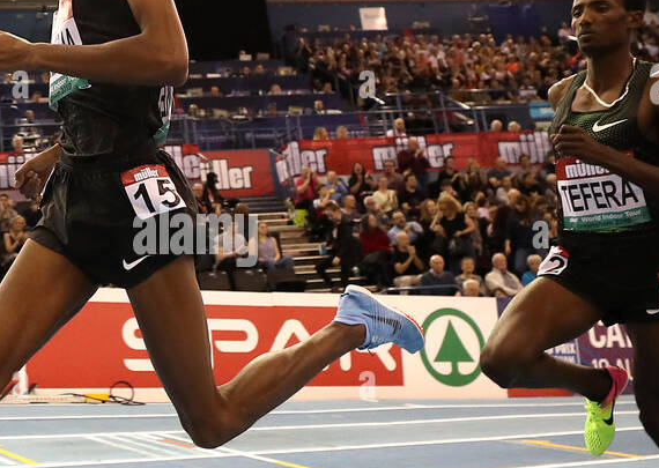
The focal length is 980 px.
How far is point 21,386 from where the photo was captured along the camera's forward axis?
1087cm

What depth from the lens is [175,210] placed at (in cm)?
271

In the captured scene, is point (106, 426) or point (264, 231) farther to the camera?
point (264, 231)

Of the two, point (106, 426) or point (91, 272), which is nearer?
point (91, 272)

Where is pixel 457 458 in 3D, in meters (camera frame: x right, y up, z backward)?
(0.93, -1.66, -7.36)

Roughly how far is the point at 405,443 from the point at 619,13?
16.0ft

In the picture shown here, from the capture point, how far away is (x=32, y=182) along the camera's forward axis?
10.4ft

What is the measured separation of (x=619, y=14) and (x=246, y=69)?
967 inches

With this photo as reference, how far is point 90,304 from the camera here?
459 inches

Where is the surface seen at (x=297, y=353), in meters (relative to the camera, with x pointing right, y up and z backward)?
(-0.11, -0.39, -3.24)

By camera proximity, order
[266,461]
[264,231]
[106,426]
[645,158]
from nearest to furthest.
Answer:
[645,158] < [266,461] < [106,426] < [264,231]

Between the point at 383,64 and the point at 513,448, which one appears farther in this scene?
the point at 383,64

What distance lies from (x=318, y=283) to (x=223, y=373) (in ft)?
15.5

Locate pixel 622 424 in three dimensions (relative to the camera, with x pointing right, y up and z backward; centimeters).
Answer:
(287, -191, -1015)

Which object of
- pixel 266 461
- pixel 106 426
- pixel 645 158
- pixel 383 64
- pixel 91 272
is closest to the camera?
pixel 91 272

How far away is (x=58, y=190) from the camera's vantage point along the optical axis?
2744mm

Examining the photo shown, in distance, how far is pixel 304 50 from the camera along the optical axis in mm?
28953

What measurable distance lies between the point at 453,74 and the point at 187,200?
26.3 meters

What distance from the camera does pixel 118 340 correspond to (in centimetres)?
1163

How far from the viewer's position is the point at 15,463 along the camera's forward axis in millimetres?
6401

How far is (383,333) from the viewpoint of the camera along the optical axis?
137 inches

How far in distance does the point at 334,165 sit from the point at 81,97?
18190mm

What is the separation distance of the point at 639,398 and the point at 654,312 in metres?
0.36
